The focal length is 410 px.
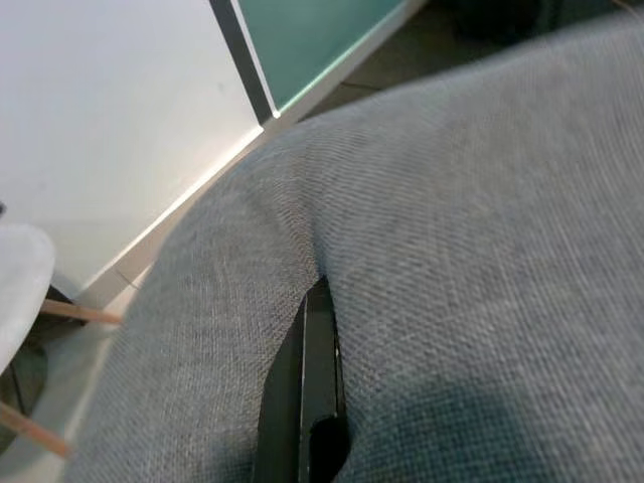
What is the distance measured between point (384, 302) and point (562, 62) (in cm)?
9.7

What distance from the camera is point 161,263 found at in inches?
5.15

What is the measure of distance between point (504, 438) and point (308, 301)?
0.046 m

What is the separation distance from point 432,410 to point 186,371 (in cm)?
5.5

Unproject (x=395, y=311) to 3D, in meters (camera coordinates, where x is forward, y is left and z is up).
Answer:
(0.077, -0.014, -0.014)

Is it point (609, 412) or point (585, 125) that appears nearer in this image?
point (609, 412)

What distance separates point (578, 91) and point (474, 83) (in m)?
0.029

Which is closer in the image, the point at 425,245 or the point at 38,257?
the point at 425,245

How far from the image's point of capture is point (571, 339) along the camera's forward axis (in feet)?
0.215

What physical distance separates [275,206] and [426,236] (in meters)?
0.055

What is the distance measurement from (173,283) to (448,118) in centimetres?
9.0

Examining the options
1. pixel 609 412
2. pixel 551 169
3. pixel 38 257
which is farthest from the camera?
pixel 38 257

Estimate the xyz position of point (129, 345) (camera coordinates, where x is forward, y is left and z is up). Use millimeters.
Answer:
(106, 50, -28)

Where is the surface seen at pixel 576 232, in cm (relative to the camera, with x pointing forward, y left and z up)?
(7.7, -4.9, 0.1)

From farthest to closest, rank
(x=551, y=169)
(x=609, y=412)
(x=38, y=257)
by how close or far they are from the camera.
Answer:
1. (x=38, y=257)
2. (x=551, y=169)
3. (x=609, y=412)

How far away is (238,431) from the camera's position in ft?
0.270

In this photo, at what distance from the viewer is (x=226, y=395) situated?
87 millimetres

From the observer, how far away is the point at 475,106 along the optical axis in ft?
0.375

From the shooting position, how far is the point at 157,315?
10.9 centimetres

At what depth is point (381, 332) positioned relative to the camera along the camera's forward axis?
0.076 m

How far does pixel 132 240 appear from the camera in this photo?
1.086 metres

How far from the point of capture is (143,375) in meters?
0.095

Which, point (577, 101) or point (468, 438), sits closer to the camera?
point (468, 438)
